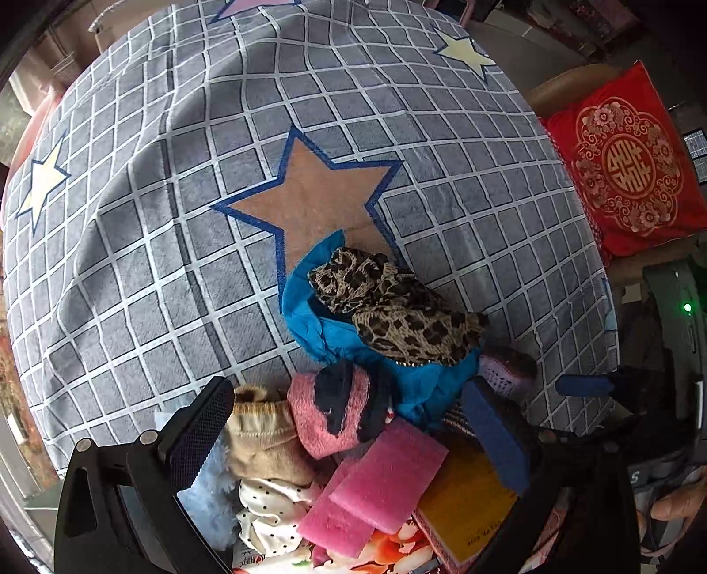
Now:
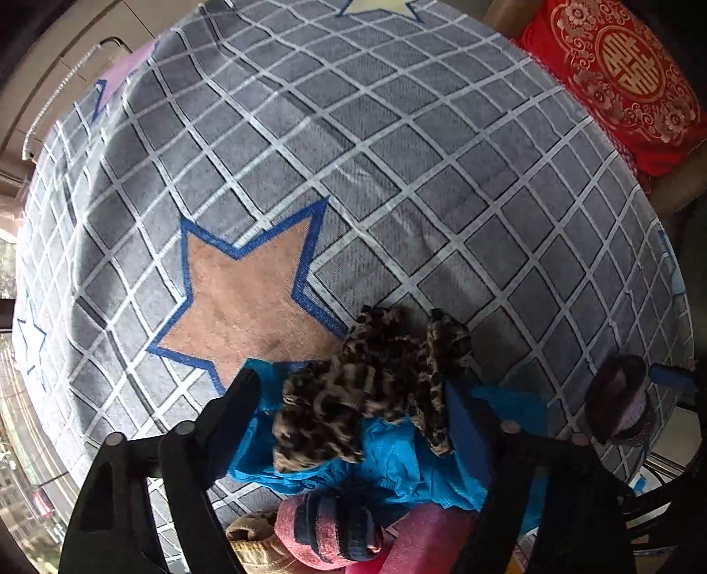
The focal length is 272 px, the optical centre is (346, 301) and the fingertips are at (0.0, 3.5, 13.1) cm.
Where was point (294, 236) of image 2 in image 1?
[376, 173]
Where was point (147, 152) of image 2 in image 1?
[274, 70]
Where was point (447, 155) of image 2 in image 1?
[475, 170]
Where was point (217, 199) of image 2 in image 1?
[326, 127]
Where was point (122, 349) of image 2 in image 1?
[179, 201]
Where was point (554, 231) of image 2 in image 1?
[526, 240]
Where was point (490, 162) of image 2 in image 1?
[498, 185]
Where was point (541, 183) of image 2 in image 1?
[525, 210]
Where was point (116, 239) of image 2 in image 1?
[218, 116]
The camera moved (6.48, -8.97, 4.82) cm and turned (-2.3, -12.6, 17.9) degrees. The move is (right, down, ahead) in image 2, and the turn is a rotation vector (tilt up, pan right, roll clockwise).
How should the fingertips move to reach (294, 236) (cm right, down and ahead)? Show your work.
Same point in image 1: (376, 173)
Lens distortion: small
With the camera's turn undone = (376, 173) rotated by (2.3, 12.6, -17.9) degrees = (393, 142)
Shift in x = 393 − 294 = 99 px
Pixels from centre = 393 − 346 = 47 px
Depth = (focal length × move right − pixels from centre × move ahead) ÷ shift = (272 × 6.48 − 47 × 4.82) ÷ 99 = (1762.56 − 226.54) ÷ 99 = 1536.02 ÷ 99 = 15.5 cm
Right of the camera ≈ -3.1 cm
Down from the camera ≈ -3.8 cm
From the fingertips = (right, down, depth) − fingertips = (-3.1, -3.8, 15.5) − (0.0, 3.5, 13.1) = (-3.1, -7.3, 2.4) cm
Between the fingers? no
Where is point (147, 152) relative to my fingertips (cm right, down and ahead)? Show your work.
Same point in image 1: (274, 70)
Lens distortion: too large to triangulate
Depth by eye ≈ 15.3 cm
Right of the camera ≈ -16.4 cm
Down from the camera ≈ -12.3 cm
From the fingertips = (right, down, depth) − fingertips = (-16.4, -12.3, 15.3) − (0.0, 3.5, 13.1) = (-16.4, -15.8, 2.2) cm
Between the fingers? no
